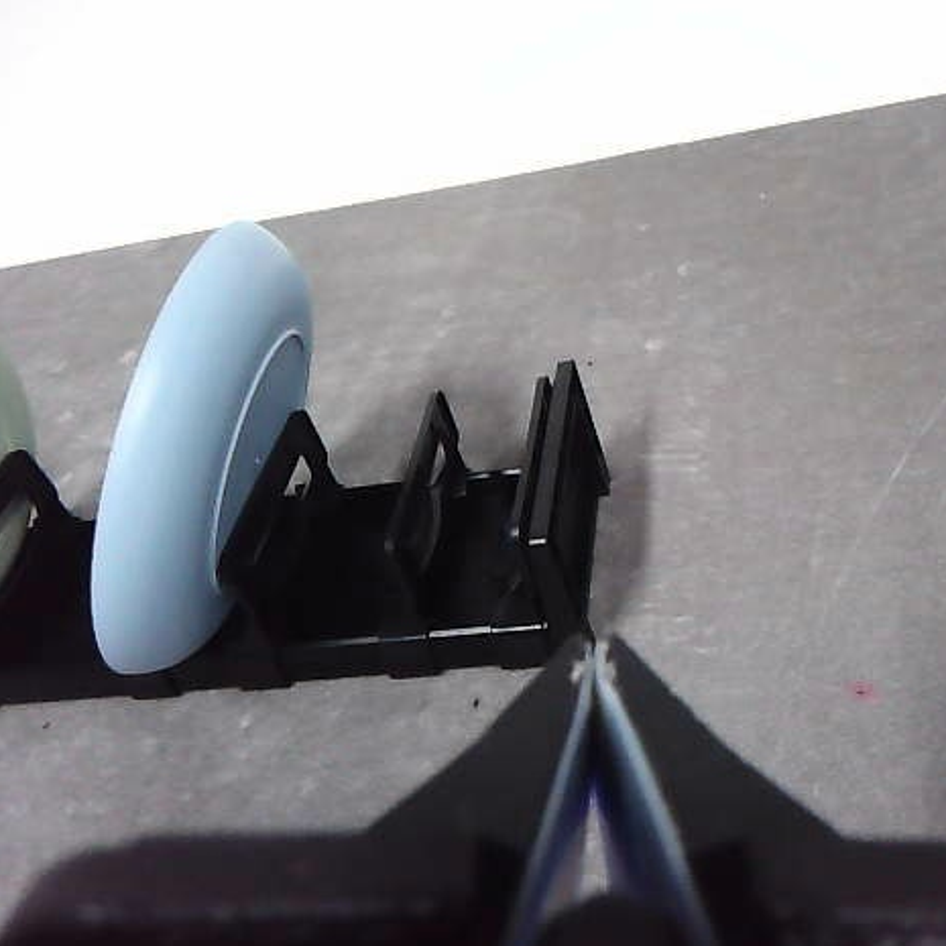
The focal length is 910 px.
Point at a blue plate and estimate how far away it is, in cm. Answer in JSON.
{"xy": [196, 470], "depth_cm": 32.9}
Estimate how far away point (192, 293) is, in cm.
32.2
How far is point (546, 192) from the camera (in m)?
0.74
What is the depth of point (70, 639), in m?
0.46
